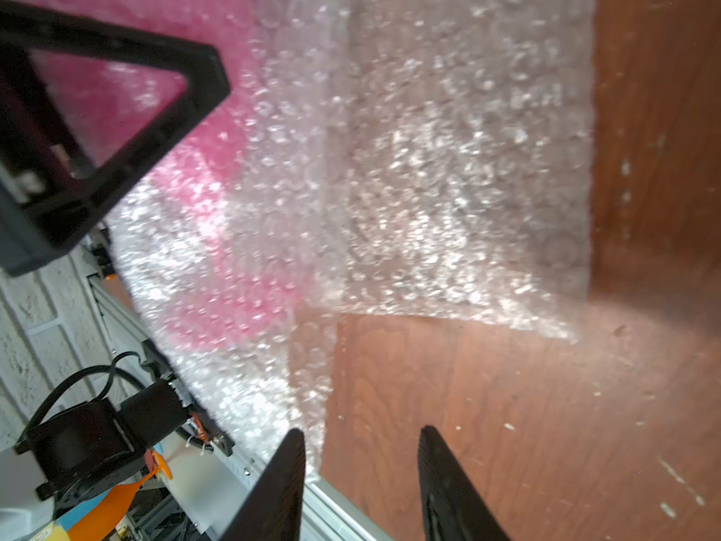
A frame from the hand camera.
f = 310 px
[INFO] the spot at x=429, y=208 camera distance: 13 cm
[INFO] estimated 3D distance, the spot at x=429, y=208 to the spot at x=162, y=183: 11 cm
[INFO] the spot at x=509, y=385 range from camera: 14 cm
[INFO] the spot at x=665, y=143 z-depth: 8 cm
[INFO] the spot at x=381, y=463 / the spot at x=509, y=385 distance: 12 cm
[INFO] estimated depth of the spot at x=453, y=530: 6 cm
[INFO] the spot at x=357, y=110 distance to camera: 13 cm
